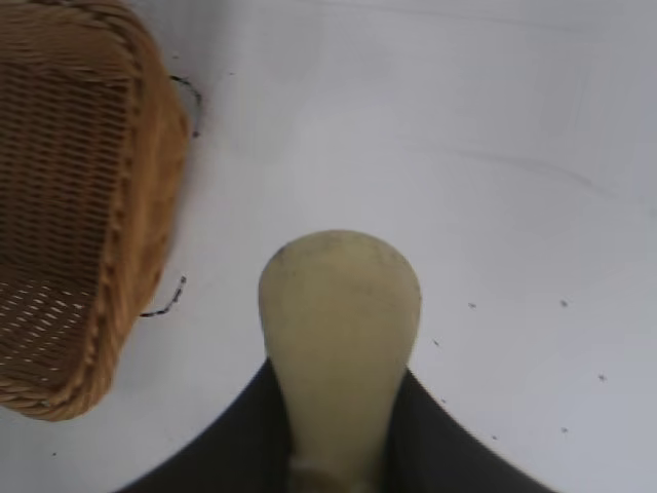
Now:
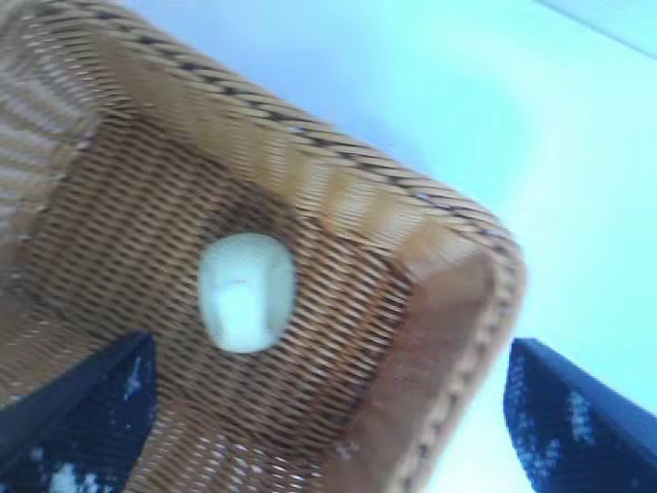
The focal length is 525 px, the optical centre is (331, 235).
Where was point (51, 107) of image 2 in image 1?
out of view
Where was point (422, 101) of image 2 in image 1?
out of view
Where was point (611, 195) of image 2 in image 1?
out of view
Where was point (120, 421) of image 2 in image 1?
on the gripper
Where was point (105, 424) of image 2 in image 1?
on the gripper
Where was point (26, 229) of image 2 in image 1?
out of view
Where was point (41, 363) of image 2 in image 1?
out of view
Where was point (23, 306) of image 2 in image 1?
out of view
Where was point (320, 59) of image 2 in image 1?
out of view
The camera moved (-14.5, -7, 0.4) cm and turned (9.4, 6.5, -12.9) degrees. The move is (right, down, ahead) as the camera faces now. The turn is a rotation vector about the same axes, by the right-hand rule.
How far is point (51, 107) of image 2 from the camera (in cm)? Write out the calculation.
Match in image 1: out of view, so can't triangulate
Depth by eye ≈ 29.8 cm
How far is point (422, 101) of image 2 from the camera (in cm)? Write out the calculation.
Match in image 1: out of view, so can't triangulate
Depth by eye ≈ 31.2 cm
